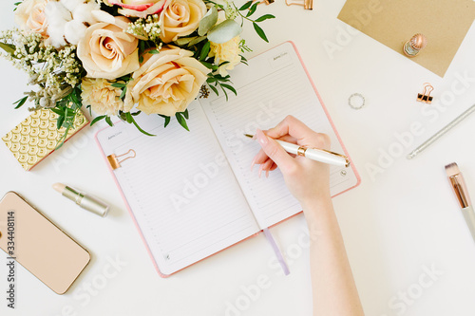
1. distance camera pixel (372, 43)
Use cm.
around 63cm
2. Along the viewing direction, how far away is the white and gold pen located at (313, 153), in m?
around 0.54m
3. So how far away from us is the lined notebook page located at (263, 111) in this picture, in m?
around 0.62m
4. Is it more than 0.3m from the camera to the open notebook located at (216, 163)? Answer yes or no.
yes
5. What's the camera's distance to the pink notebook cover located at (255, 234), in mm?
around 608mm
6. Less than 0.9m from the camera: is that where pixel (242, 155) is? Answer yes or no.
yes
